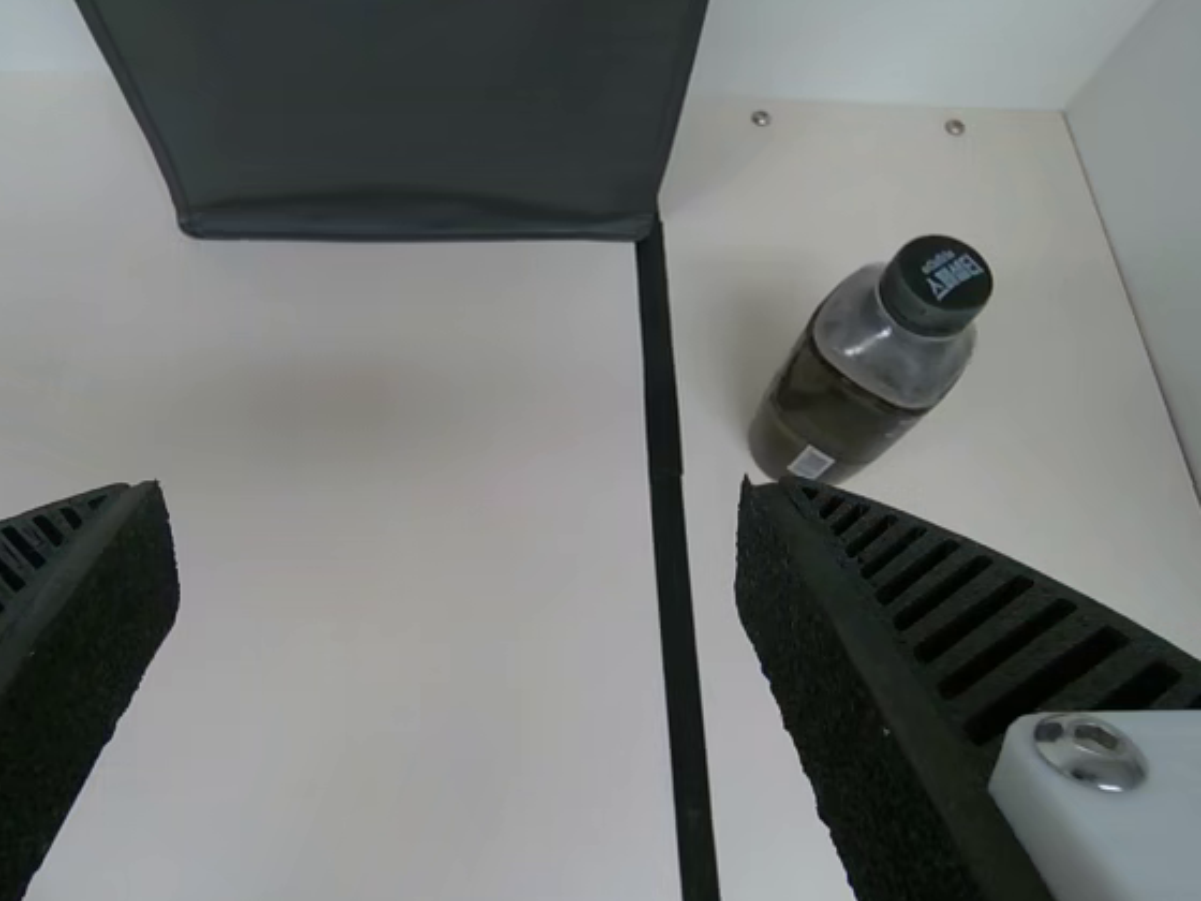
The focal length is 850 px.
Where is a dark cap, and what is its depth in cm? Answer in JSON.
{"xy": [936, 284], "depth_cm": 33.0}
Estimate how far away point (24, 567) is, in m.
0.093
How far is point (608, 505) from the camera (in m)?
0.461
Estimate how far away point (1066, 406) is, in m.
0.501
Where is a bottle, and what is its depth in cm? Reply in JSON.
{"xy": [888, 342], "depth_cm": 34.9}
